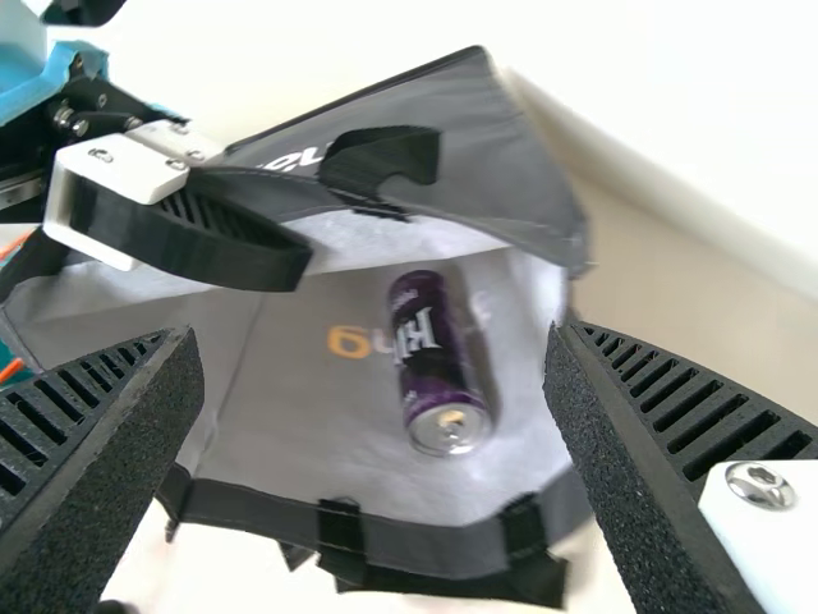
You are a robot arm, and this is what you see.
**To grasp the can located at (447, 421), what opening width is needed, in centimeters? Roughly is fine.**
I'd estimate 5 centimeters.

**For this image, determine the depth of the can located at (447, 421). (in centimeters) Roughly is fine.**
It's 33 centimeters away.

